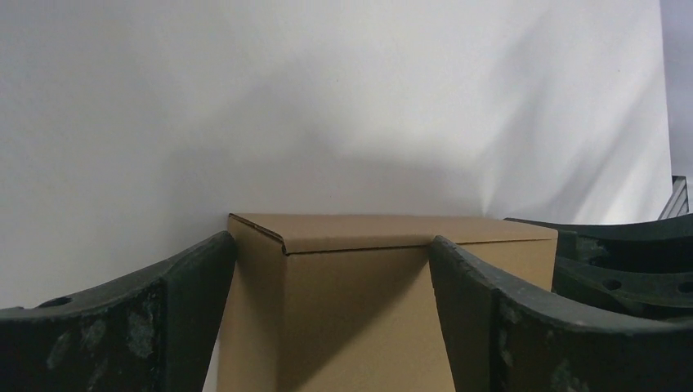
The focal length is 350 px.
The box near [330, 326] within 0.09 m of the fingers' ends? yep
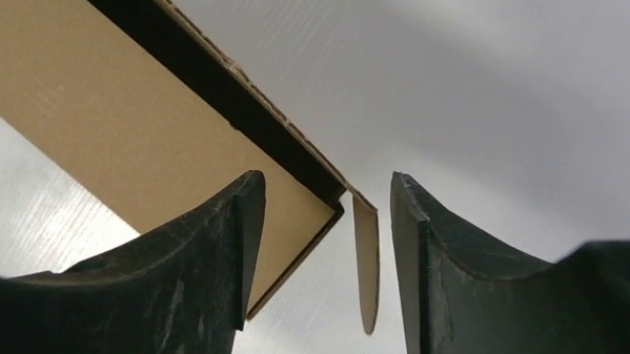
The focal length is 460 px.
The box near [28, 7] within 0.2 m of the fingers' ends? yep
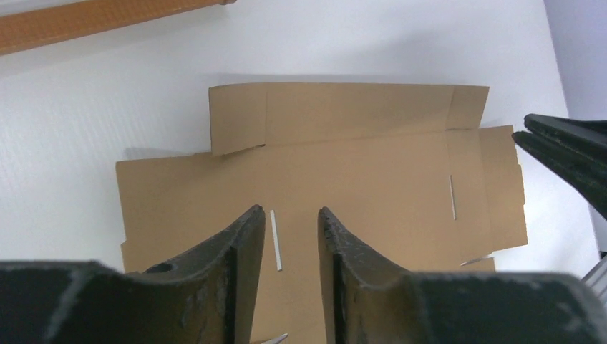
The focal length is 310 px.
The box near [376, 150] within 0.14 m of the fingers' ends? nope
